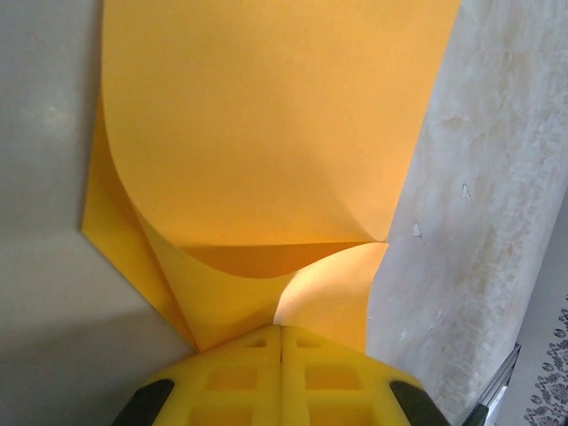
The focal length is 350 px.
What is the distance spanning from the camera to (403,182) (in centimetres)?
12.3

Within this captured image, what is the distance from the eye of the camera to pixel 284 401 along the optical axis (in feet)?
0.191

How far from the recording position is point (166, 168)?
0.197ft

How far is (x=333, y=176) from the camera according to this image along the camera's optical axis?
9.4 centimetres

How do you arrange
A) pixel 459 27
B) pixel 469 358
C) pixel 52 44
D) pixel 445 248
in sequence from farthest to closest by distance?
pixel 469 358, pixel 445 248, pixel 459 27, pixel 52 44

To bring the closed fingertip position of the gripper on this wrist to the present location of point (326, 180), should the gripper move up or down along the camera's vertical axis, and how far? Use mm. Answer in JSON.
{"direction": "up", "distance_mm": 44}

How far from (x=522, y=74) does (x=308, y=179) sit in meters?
0.185

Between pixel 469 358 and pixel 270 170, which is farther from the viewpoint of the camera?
pixel 469 358

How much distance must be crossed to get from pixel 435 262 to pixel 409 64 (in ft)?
0.336

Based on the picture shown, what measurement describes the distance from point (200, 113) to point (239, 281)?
3.6 cm

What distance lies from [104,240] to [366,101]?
2.94 inches

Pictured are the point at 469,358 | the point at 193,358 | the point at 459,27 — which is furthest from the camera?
the point at 469,358

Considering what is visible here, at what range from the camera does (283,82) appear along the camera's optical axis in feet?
0.242

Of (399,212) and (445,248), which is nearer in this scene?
(399,212)

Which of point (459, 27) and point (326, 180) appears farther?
point (459, 27)

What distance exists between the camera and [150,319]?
6.6 cm

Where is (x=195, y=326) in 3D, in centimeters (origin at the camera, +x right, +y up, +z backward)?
(-1.7, -2.3, -7.3)

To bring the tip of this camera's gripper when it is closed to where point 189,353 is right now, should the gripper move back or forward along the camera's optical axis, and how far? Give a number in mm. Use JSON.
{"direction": "back", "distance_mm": 19}

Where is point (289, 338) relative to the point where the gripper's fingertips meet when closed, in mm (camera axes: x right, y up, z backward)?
(2, 5, 12)

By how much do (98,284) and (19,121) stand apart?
0.027 m

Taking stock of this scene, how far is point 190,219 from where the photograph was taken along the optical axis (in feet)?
0.217

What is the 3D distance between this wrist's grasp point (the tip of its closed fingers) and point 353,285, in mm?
34

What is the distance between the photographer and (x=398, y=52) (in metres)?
0.100

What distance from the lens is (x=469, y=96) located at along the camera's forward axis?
0.488ft

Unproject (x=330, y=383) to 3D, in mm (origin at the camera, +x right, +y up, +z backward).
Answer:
(11, -35, -73)

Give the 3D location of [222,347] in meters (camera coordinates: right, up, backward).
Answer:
(-0.012, -0.029, -0.078)
